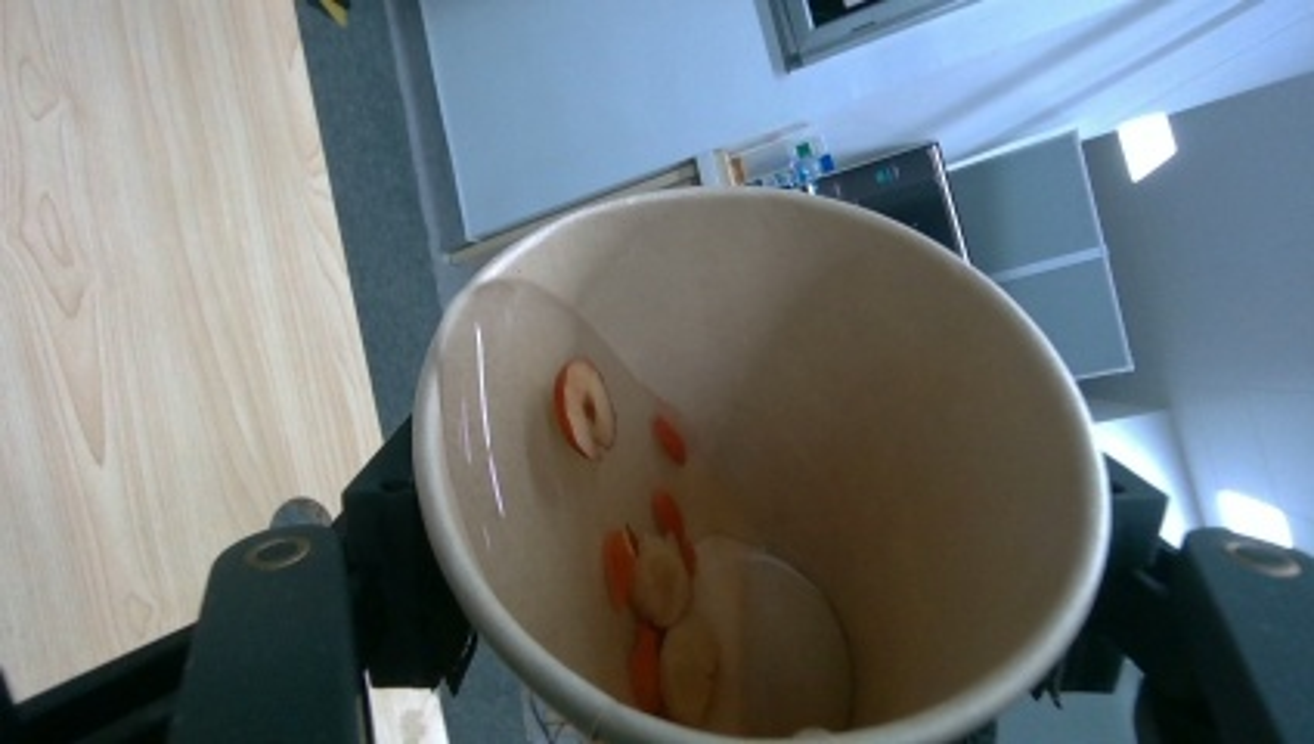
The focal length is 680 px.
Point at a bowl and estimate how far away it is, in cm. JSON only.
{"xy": [881, 482], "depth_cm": 10.4}
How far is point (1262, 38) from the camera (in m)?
1.51
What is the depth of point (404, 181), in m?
1.59
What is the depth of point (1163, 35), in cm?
138.0
